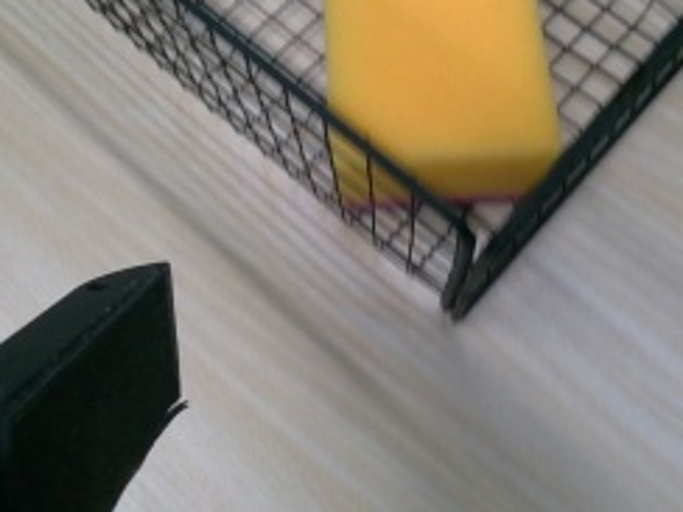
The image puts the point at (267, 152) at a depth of 21.5 cm.
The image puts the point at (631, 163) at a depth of 20.3 cm.
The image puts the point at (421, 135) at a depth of 17.5 cm.
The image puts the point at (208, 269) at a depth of 20.4 cm.
